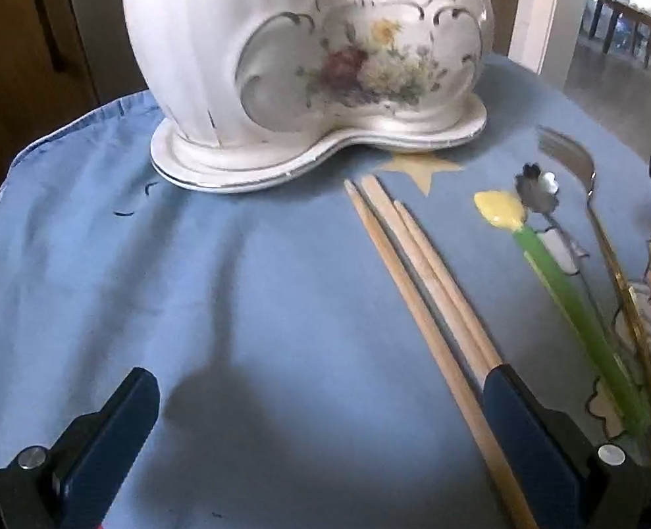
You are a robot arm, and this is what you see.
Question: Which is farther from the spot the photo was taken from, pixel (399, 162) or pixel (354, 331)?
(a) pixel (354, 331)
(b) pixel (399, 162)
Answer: (b)

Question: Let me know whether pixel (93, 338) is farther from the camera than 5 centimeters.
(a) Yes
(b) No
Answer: (a)

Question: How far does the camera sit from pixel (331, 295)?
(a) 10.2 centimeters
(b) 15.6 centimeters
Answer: (b)

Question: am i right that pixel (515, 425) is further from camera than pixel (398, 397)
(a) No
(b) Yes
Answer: (a)

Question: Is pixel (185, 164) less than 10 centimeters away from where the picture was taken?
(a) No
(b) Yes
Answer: (a)

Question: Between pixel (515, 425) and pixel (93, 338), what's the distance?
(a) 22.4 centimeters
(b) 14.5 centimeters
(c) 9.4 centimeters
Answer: (b)

